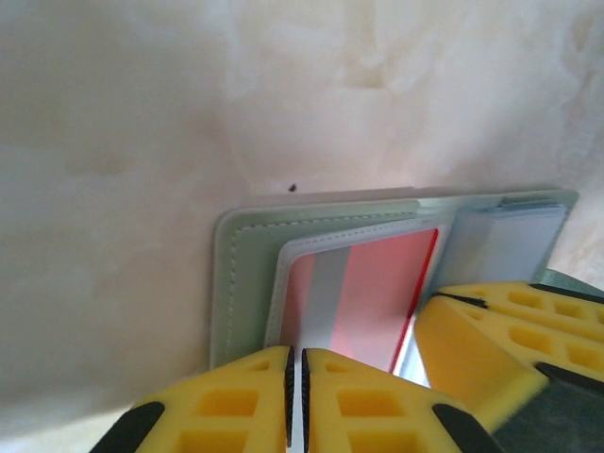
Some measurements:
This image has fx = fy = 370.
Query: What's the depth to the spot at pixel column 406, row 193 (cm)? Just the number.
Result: 10.4
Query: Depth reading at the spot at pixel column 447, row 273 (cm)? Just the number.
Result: 12.5
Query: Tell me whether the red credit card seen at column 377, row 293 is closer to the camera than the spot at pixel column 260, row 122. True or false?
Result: False.
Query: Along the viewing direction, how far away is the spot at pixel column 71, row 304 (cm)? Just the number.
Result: 6.7
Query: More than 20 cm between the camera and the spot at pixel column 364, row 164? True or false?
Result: False.
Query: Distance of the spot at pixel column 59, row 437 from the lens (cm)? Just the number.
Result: 7.8
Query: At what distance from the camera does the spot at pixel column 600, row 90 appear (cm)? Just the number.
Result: 13.8
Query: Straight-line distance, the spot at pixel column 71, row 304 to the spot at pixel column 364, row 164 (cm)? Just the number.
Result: 6.9
